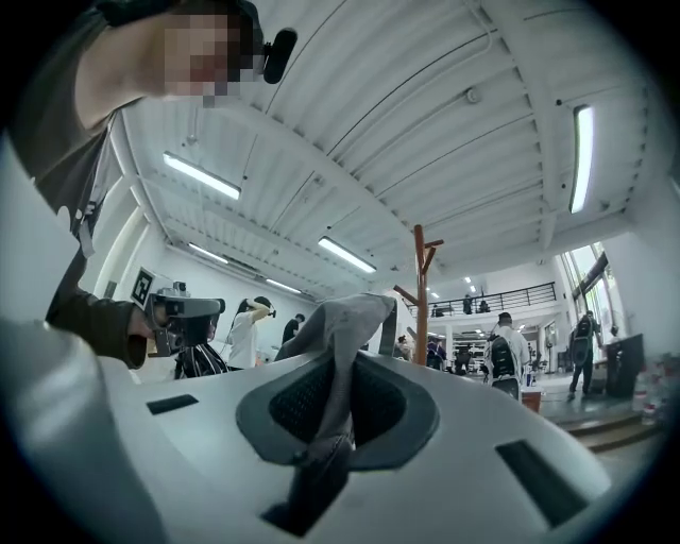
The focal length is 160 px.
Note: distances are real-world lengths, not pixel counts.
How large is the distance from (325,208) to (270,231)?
4.549 feet

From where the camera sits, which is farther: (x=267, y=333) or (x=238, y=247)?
(x=267, y=333)

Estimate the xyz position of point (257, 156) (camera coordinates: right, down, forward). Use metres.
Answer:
(-0.970, -1.334, 1.517)

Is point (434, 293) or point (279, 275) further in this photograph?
point (434, 293)

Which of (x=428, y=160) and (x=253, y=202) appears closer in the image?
(x=428, y=160)

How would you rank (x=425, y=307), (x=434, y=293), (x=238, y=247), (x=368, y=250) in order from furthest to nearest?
(x=434, y=293) > (x=238, y=247) > (x=368, y=250) > (x=425, y=307)

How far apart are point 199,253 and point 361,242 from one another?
4872 millimetres

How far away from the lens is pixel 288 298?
545.0cm

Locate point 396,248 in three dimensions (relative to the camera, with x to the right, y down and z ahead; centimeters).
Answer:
(98.1, -40.0, 271.1)

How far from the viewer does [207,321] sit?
0.808 feet

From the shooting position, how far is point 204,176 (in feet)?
4.571

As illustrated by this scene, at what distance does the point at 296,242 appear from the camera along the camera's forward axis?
3.189m

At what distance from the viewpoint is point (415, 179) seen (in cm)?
149.8

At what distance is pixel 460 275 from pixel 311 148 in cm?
318.5

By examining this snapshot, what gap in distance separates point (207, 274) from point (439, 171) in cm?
595.7

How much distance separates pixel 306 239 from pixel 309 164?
1.720 metres

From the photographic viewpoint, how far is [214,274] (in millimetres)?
4250

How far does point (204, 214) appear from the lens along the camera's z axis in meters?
2.407

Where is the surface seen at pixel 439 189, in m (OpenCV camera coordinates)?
(1.112, -0.919, 1.535)

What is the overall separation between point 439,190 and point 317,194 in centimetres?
149.3

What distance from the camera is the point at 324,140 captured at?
130.7 centimetres

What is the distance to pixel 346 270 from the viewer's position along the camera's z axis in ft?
13.025

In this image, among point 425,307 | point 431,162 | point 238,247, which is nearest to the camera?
point 425,307
